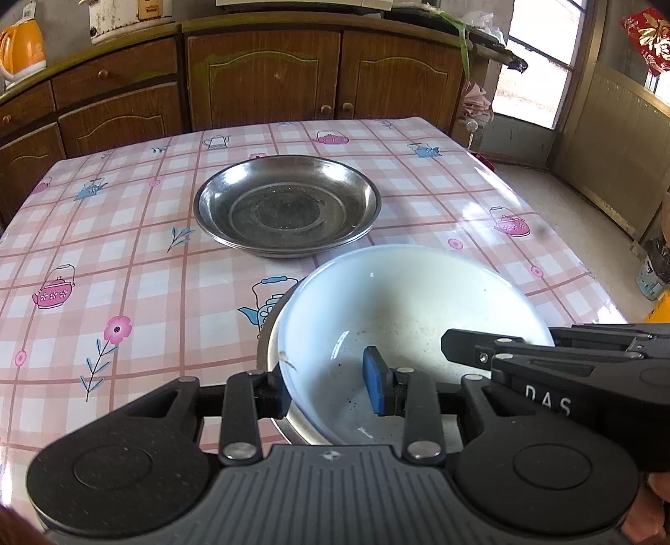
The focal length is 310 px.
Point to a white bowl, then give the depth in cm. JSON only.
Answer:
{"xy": [414, 310], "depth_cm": 17.6}

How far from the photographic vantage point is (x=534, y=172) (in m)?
1.706

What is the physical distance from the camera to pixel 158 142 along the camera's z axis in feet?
1.638

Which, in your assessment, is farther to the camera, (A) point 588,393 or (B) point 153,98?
(B) point 153,98

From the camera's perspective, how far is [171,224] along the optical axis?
0.336 metres

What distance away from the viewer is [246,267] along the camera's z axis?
297 millimetres

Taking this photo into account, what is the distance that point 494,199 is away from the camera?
43.3cm

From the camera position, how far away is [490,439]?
0.192ft

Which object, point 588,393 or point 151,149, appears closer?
point 588,393

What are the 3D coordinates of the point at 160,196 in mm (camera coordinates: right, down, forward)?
(-238, -124, 373)

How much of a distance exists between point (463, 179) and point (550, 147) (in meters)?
2.038

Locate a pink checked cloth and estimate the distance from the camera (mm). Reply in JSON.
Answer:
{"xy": [125, 259], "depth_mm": 292}

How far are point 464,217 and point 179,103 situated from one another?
2.279 ft

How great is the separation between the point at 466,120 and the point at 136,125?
0.922m

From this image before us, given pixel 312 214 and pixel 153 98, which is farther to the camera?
pixel 153 98

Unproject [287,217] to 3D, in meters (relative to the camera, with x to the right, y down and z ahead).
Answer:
(-0.052, -0.078, 0.349)

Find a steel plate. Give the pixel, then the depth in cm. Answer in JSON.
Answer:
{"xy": [287, 206], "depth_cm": 36.4}

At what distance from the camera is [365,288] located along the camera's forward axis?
16.9cm

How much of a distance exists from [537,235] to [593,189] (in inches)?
78.42

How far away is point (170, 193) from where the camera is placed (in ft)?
1.239
